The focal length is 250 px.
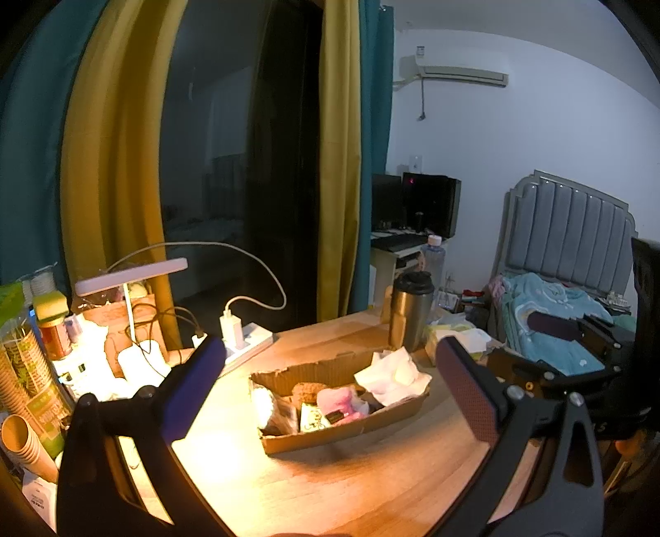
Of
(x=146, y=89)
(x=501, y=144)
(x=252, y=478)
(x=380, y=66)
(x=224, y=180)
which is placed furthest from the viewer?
(x=501, y=144)

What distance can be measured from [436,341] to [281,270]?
78.8 cm

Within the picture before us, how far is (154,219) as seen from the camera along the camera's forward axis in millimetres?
432

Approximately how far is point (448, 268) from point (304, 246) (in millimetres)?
1491

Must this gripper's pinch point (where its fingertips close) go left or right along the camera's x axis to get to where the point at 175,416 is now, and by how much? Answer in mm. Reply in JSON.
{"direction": "left", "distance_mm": 50}

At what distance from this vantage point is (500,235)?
1743mm

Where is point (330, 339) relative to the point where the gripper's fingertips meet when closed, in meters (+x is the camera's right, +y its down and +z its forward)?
(0.005, 0.132, 0.446)

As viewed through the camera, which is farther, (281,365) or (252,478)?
(281,365)

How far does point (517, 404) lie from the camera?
0.057 meters

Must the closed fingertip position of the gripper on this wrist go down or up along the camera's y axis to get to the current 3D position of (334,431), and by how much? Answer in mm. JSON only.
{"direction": "down", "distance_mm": 184}

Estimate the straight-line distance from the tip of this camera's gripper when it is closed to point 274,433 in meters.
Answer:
0.254

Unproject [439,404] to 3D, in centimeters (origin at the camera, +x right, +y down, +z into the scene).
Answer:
(20.0, 24.5, 37.6)

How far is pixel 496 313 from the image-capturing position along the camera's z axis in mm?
1404

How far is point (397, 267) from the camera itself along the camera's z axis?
1.344 meters

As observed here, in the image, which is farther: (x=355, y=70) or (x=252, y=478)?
(x=355, y=70)

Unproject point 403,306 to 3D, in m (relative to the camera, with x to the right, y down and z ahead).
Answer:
(0.150, 0.077, 0.483)

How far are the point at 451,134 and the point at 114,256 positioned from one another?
2.277 m

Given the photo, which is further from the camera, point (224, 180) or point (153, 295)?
point (224, 180)

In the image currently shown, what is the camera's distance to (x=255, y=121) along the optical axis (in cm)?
85.0

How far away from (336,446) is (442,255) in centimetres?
46.4

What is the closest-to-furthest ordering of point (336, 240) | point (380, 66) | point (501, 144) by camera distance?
point (336, 240) → point (380, 66) → point (501, 144)

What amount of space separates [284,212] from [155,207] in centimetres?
68.4

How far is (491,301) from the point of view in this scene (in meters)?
1.811

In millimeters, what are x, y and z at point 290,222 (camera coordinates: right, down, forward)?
(-167, -200, 1113)

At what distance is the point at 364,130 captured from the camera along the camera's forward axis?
3.339 feet

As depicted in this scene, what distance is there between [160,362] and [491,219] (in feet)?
7.358

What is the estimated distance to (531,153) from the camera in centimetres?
140.0
